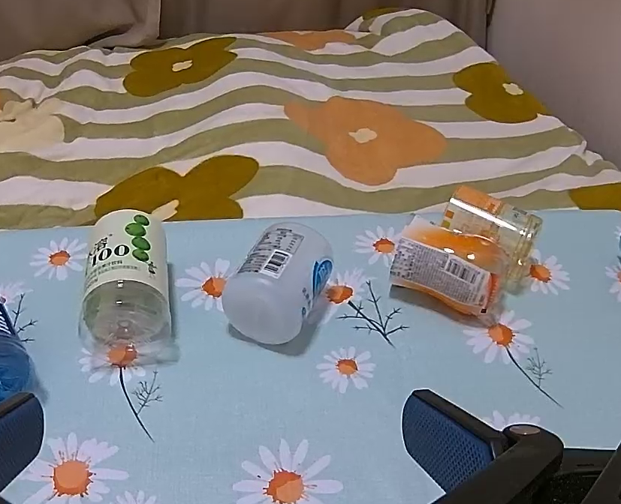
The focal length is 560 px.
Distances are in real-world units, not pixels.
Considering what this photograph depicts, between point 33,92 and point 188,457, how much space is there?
1.020m

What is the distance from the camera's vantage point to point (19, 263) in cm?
43.6

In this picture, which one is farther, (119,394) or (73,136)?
(73,136)

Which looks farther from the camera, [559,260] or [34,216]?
[34,216]

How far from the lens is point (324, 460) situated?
32.3 centimetres

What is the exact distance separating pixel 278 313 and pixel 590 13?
1.127m

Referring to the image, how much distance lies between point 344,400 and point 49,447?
0.193 meters

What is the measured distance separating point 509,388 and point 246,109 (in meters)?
0.723

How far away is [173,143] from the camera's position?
93.5 cm

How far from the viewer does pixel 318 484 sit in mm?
310

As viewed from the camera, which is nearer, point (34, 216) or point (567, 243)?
point (567, 243)

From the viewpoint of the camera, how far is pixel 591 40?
1.088 m

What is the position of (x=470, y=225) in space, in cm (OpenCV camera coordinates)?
(12.9, -2.2, 43.9)

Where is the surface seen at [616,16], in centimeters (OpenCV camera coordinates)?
(67.2, -49.5, 99.0)

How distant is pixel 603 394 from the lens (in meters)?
0.369

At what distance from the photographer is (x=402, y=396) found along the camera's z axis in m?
0.362

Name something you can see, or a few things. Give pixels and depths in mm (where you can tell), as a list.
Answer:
- white cup (280,281): 360 mm
- striped flower quilt (233,116): 936 mm
- clear amber cup (495,235)
- green-dotted cup (125,285): 348 mm
- orange-label cup (448,271): 397 mm
- daisy-print table (308,410): 350 mm

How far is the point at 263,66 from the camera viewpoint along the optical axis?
109.6 cm
